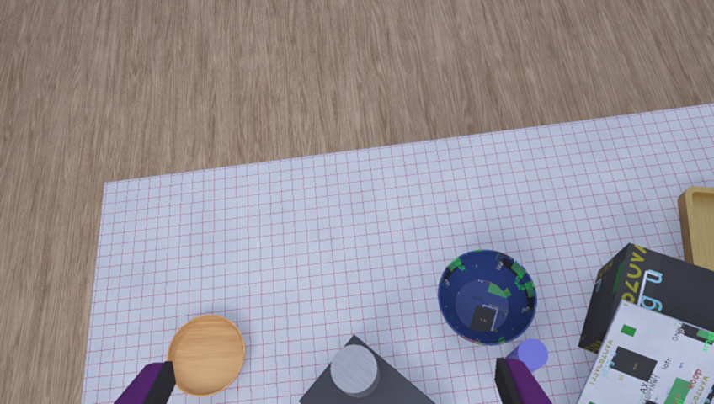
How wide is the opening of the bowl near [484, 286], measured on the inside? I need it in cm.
7.8
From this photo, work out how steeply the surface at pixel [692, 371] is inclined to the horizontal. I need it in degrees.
34
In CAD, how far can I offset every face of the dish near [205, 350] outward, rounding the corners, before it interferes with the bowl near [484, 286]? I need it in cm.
17.4
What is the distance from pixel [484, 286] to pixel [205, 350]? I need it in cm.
25.7
